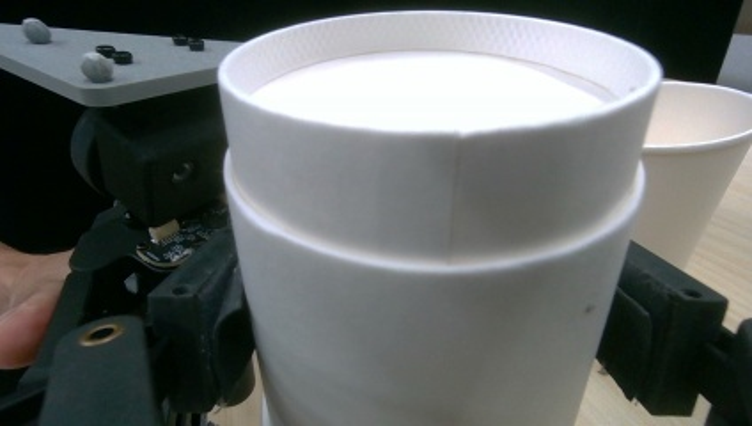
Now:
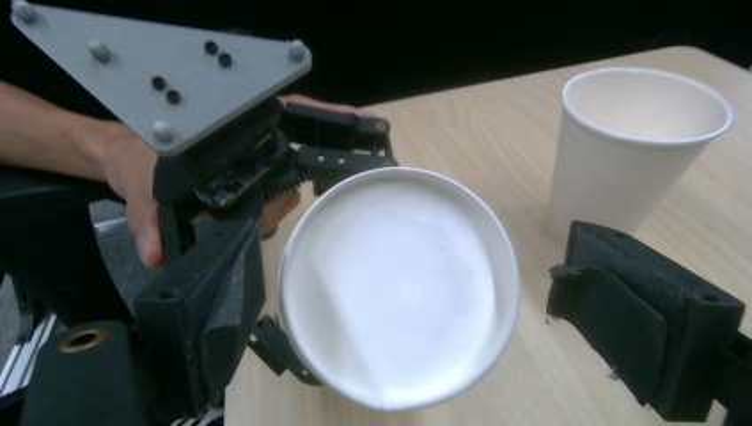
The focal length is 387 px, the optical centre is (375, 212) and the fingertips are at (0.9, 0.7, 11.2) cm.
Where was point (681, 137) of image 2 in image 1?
[723, 136]
